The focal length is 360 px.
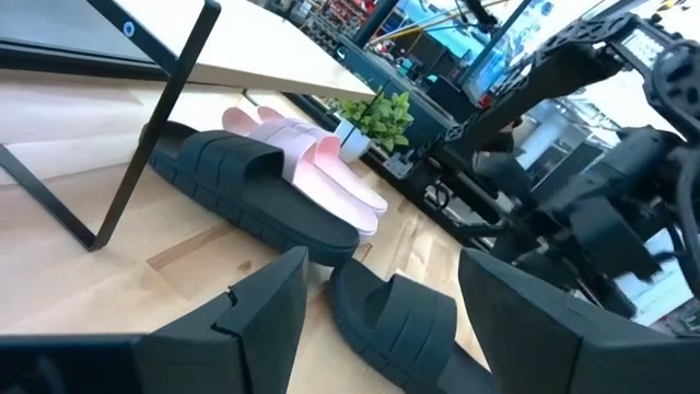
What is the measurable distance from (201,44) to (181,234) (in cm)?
17.9

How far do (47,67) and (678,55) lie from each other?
2.006ft

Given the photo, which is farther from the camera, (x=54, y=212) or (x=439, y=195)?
(x=439, y=195)

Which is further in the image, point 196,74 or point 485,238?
point 485,238

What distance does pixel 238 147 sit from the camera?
13.97 inches

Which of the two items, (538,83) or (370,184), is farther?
(370,184)

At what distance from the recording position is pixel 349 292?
0.34 meters

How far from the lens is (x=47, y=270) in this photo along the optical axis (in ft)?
0.72

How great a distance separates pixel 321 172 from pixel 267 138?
96 mm

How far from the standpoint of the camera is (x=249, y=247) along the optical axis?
1.130ft

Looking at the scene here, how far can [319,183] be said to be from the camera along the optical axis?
1.556 feet

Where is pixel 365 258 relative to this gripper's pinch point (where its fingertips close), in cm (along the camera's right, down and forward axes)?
(0.6, 5.6, 34.5)

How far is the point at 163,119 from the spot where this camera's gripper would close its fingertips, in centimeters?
15.6

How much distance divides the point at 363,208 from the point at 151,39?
0.34 meters

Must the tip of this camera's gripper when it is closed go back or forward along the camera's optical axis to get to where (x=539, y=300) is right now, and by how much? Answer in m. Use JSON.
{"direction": "back", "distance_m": 0.039}

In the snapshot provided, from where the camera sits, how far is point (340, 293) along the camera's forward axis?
342 mm

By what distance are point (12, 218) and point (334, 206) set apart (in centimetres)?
30.0

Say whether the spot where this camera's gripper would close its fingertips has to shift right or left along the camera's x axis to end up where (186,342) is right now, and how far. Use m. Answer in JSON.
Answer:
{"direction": "left", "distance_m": 0.031}

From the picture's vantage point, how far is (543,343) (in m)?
0.07

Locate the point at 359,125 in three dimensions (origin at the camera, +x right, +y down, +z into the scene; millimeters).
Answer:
(11, -130, 615)

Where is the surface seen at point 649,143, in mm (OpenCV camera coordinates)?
(253, -48, 300)

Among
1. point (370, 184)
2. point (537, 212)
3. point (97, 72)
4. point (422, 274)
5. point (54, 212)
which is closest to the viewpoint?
point (54, 212)

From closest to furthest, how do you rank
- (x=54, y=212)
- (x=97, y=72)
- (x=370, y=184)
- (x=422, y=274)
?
(x=54, y=212), (x=97, y=72), (x=422, y=274), (x=370, y=184)

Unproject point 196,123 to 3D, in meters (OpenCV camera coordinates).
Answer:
(-0.205, -0.101, 0.460)

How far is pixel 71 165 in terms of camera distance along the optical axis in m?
0.29

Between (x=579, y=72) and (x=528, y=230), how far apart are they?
306 mm

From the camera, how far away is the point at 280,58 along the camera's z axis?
0.33 m
